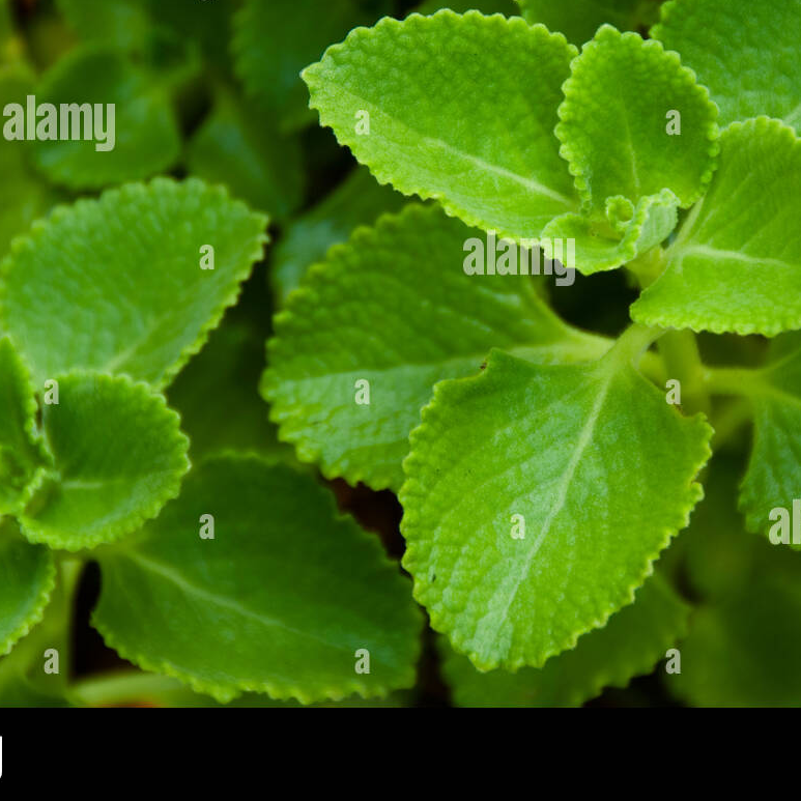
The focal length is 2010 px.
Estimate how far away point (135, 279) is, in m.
0.35
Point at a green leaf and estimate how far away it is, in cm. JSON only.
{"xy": [394, 341], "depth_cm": 33.0}
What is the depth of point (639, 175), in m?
0.31
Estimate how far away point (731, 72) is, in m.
0.32
